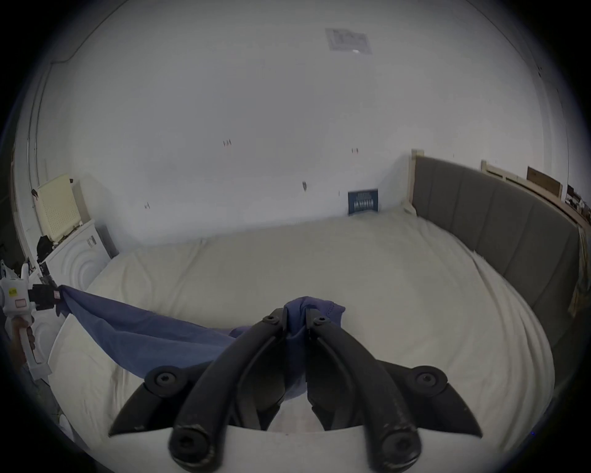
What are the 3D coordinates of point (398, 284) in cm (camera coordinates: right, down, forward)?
(28.2, 12.9, 41.4)

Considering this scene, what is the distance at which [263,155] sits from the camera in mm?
767

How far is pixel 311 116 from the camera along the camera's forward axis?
0.69 m

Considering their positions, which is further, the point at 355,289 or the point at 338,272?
the point at 338,272

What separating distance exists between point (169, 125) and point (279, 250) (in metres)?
0.88

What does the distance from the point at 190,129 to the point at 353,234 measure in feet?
3.07

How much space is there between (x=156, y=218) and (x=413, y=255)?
1.33 m

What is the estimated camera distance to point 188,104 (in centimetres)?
60.3

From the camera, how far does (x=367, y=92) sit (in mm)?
622

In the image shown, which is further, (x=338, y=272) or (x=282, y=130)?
(x=282, y=130)

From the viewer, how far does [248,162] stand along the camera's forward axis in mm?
776

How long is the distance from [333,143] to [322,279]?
0.64 meters

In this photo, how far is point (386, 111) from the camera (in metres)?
0.66

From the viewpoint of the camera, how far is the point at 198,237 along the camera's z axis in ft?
3.08

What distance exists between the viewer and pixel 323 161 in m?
0.79

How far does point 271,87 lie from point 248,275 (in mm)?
816

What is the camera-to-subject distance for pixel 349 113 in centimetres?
67.9

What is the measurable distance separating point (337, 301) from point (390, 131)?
0.86 m

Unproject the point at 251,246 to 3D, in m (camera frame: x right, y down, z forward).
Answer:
(-0.185, 0.040, 0.730)

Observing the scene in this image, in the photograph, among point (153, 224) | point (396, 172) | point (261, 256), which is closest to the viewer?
point (261, 256)

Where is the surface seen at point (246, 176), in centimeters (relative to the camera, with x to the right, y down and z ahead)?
(-24.3, -29.6, 81.0)

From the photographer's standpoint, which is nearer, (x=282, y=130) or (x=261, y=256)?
(x=261, y=256)

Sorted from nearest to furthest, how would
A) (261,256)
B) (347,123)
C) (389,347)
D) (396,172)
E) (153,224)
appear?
(389,347)
(261,256)
(347,123)
(396,172)
(153,224)
